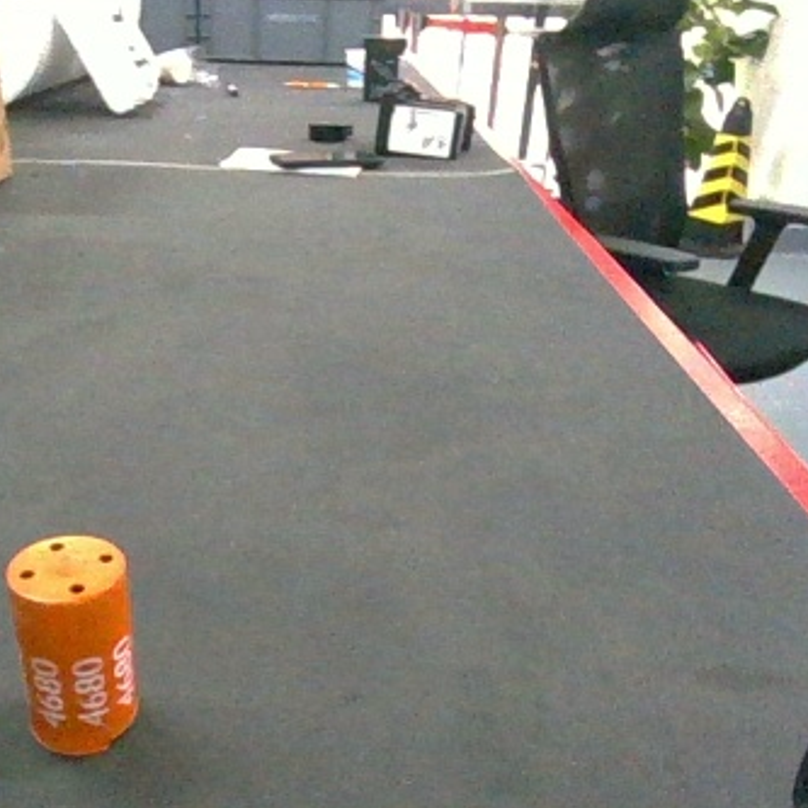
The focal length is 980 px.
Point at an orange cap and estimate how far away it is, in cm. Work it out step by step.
Location: (76, 641)
Endpoints: (61, 535), (89, 756)
Span in pixels = sqrt((89 - 61)^2 + (756 - 535)^2) = 223 px
Real span: about 9.0 cm
Depth = focal length * real span / span in pixels = 980 * 9.0 / 223 = 39.6 cm
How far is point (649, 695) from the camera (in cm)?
43.6
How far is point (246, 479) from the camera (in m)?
0.607
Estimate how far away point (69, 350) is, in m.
0.797
